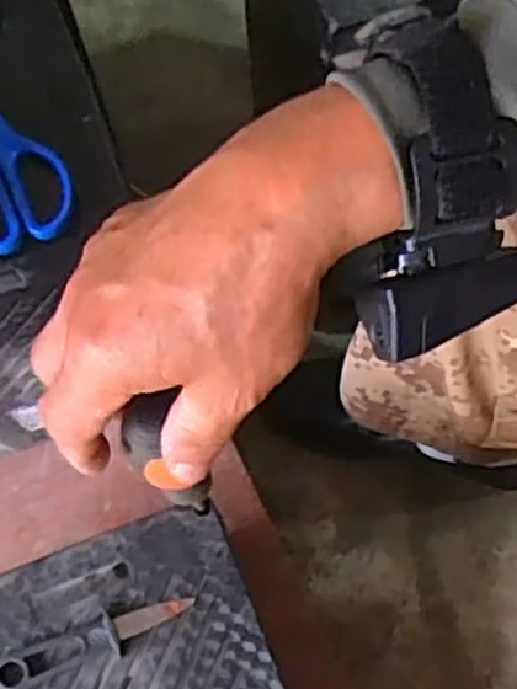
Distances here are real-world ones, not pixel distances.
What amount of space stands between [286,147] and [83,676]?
1.082 ft

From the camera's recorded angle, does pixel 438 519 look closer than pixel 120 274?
No

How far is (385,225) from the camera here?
0.909 feet

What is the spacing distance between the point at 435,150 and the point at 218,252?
75 mm

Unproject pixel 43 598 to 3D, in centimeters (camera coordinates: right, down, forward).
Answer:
(-12.3, 14.7, 47.3)

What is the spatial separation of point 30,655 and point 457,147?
1.187 ft

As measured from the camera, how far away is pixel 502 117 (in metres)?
0.26

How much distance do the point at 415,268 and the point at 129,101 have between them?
70.4 centimetres

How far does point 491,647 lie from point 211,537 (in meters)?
0.35

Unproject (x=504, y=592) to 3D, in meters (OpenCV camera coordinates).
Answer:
(0.220, 0.223, 0.714)

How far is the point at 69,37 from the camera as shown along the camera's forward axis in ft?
1.61

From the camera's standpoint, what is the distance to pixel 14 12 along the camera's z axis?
0.48m

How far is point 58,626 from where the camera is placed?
467 mm

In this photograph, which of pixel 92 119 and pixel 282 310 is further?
pixel 92 119

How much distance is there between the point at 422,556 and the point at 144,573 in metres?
0.34

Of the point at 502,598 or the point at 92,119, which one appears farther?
the point at 502,598

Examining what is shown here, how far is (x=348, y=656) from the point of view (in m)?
0.70

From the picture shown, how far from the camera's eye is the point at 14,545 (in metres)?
0.63

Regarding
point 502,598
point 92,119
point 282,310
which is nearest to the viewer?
point 282,310

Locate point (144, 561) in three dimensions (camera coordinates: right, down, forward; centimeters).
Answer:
(-6.6, 12.7, 47.7)

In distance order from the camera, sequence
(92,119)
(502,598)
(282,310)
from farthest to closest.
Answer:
(502,598) → (92,119) → (282,310)

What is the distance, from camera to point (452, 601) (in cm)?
71.1

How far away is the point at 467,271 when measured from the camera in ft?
0.99
